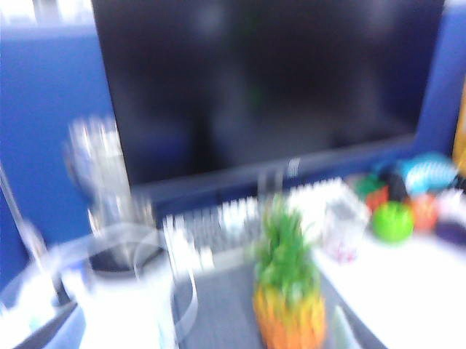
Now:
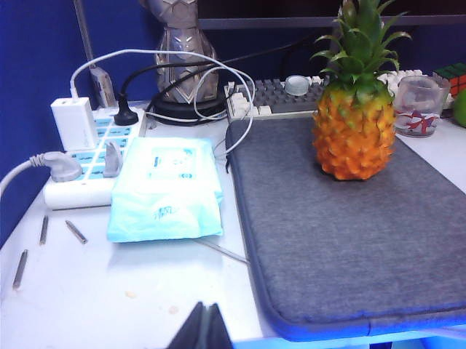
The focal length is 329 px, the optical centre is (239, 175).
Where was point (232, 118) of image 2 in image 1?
[175, 275]
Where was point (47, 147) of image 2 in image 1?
out of view
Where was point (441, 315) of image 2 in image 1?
out of view
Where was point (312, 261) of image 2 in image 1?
out of view
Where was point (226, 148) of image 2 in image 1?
[173, 323]
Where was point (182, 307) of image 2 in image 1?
out of view
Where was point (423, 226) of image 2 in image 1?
out of view
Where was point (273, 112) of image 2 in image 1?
[214, 258]
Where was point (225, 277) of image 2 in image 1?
out of view
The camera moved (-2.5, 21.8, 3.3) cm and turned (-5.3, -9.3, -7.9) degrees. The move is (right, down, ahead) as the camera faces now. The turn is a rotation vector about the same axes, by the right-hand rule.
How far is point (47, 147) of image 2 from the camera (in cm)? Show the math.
Match in image 1: out of view, so can't triangulate
Depth ≈ 48.5 cm
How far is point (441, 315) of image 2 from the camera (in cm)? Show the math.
Match in image 1: out of view, so can't triangulate
Depth ≈ 25.8 cm
